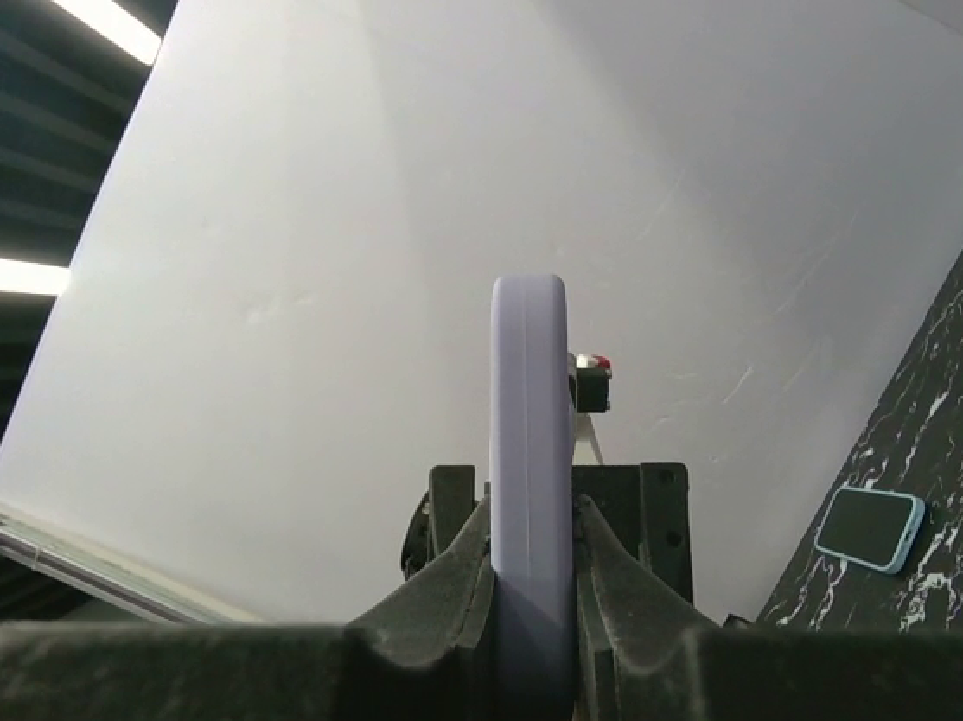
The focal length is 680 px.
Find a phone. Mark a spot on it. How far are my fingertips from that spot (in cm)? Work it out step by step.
Where the fingertips would meet: pixel (540, 512), depth ≈ 14.9 cm
Phone: pixel (870, 526), depth ≈ 66.3 cm
Forward = object depth − fingertip depth = 66.3 − 14.9 = 51.4 cm
Right of the fingertips ≈ 31.9 cm
Down from the fingertips ≈ 8.3 cm
Distance = √(forward² + right² + down²) = √(51.4² + 31.9² + 8.3²) = 61.1 cm
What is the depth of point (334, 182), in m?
0.808
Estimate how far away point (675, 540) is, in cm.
29.8
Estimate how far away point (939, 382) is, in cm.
68.3
